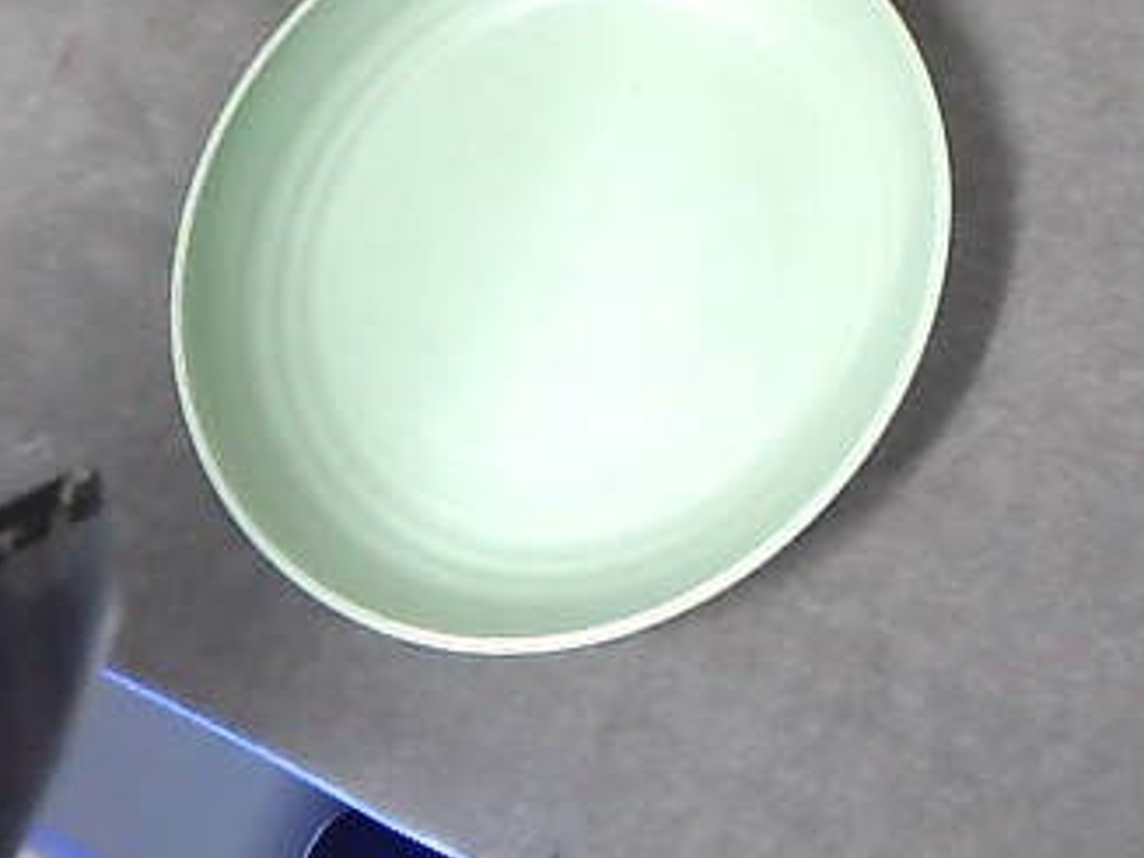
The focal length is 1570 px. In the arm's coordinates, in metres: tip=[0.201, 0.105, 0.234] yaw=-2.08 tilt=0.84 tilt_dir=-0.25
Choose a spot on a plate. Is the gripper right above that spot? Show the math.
Plate: at (558, 246)
Spot straight below the gripper: (953, 773)
Gap right in the picture ~ -0.088 m
Gap up in the picture ~ 0.124 m
Picture right, in the arm's axes = (cos(yaw), sin(yaw)) = (cos(-2.08), sin(-2.08)) = (-0.487, -0.873)
Picture up, in the arm's axes = (-sin(yaw), cos(yaw)) = (0.873, -0.487)
Move = gap right * picture right + gap up * picture up = -0.088 * (-0.487, -0.873) + 0.124 * (0.873, -0.487) = (0.151, 0.016) m
Target = tip + move = (0.201, 0.105) + (0.151, 0.016) = (0.352, 0.121) m
Distance to move = sqrt(0.151**2 + 0.016**2) = 0.152 m
Lined up (within 0.02 m)? 0.152 >= 0.02, so no
